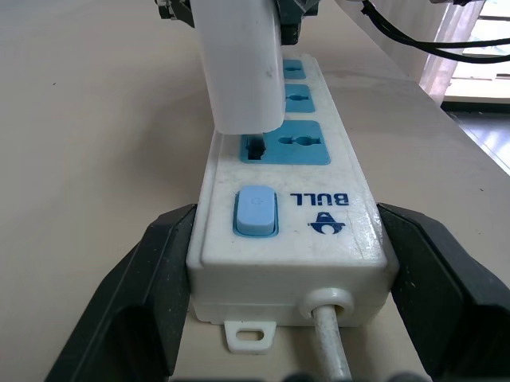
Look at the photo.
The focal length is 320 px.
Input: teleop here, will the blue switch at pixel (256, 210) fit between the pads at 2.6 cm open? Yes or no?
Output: yes
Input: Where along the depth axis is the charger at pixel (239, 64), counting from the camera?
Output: about 8.5 cm
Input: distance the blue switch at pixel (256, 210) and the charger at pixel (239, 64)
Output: about 4.0 cm
